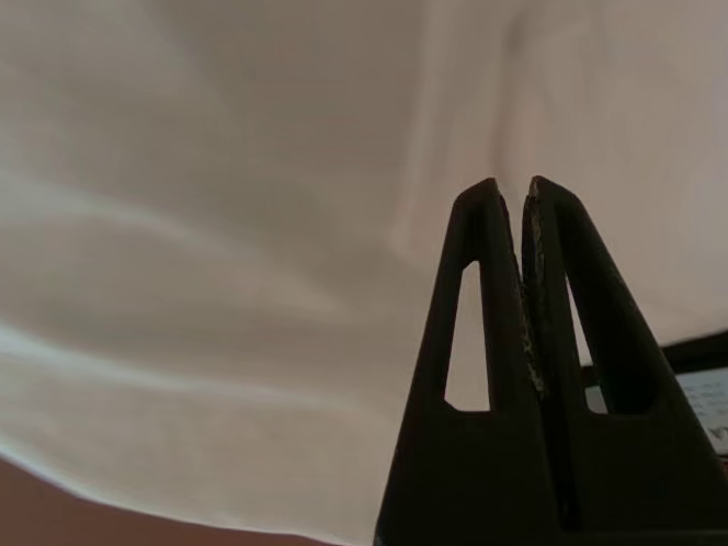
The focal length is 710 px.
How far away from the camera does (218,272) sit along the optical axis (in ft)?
1.075

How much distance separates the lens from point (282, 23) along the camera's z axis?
0.253 meters

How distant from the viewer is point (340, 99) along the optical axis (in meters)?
0.268

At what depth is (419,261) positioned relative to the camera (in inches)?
11.94

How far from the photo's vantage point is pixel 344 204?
0.959 feet
